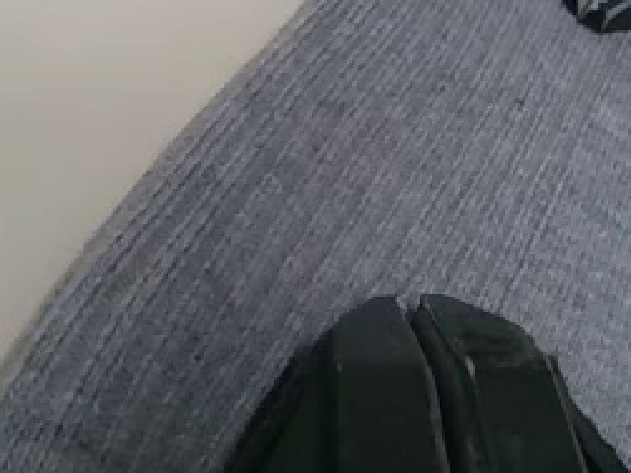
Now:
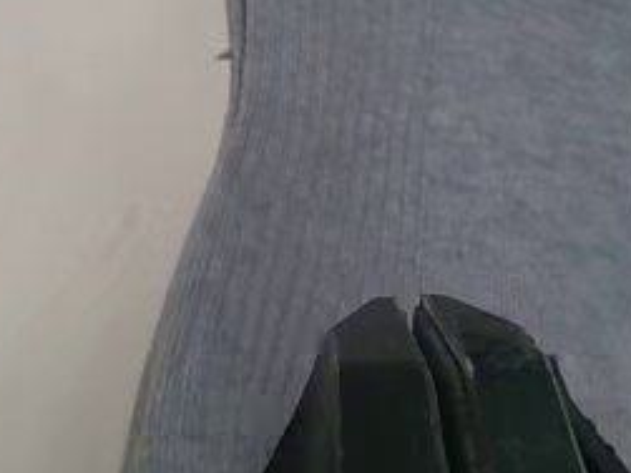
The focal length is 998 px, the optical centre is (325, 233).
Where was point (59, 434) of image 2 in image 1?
[111, 23]
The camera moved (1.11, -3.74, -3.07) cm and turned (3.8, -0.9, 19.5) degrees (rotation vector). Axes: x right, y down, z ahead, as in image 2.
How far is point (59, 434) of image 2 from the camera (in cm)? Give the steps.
Same point in image 1: (111, 23)
Lens distortion: small
Corrected for the turn = (111, 23) rotated by (-3.8, 0.9, -19.5) degrees = (83, 170)
Shift in y = 170 - 434 = -264 px
Pixels from centre = 170 - 233 = -63 px
Depth = (focal length * move down - pixels from centre * move ahead) / shift = (998 * (-3.74) - (-63) * (-3.07)) / (-264) = (-3732.52 - 193.41) / (-264) = -3925.93 / (-264) = 14.9 cm
